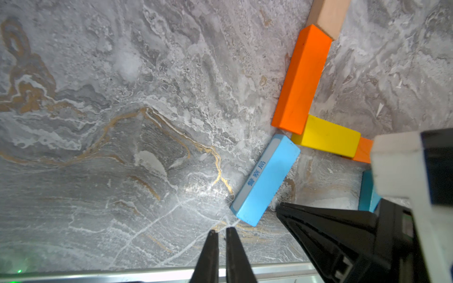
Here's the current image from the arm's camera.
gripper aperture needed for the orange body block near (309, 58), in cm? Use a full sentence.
The breadth of the orange body block near (309, 58) is about 3.1 cm.
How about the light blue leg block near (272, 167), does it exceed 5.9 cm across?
No.
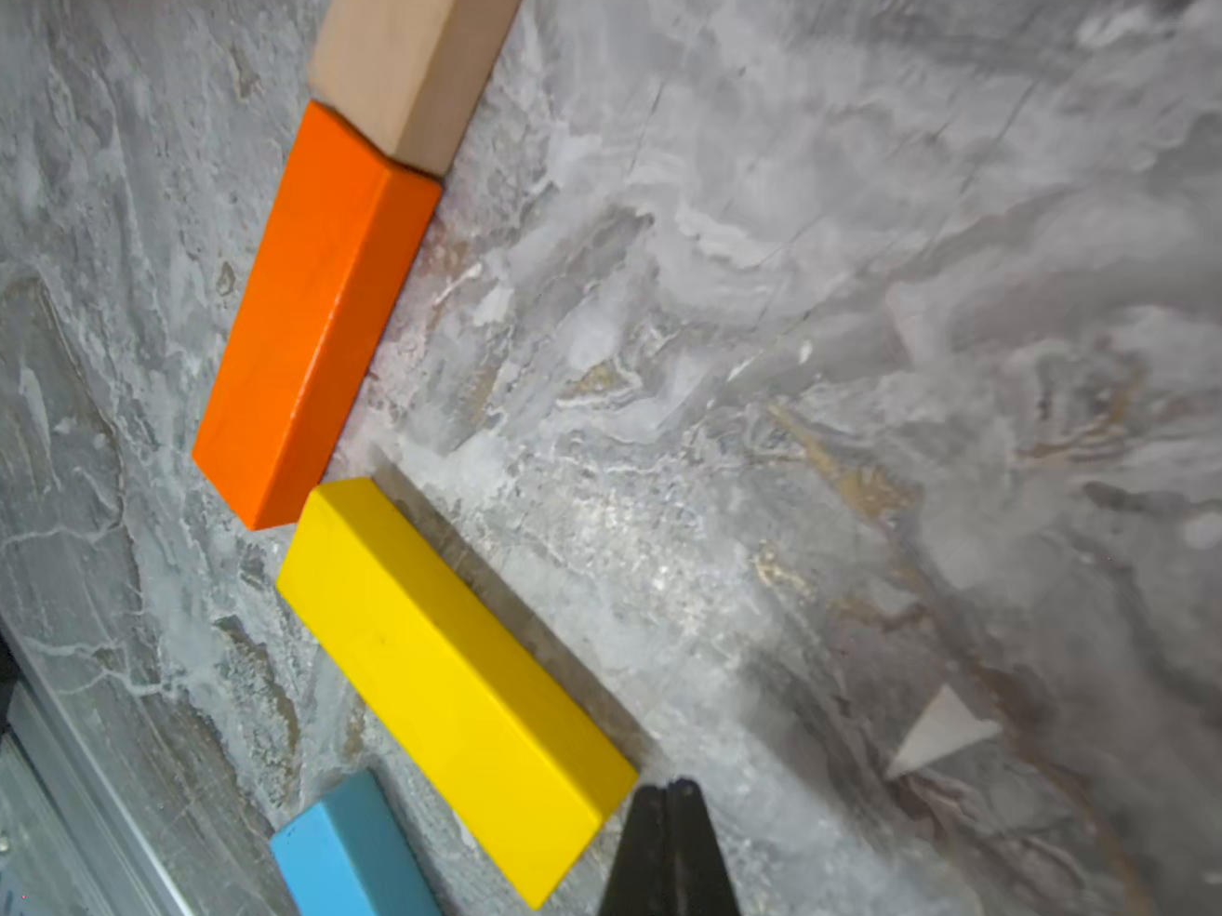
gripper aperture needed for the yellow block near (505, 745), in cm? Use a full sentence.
The breadth of the yellow block near (505, 745) is about 3.2 cm.
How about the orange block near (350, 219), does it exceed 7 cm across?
No.
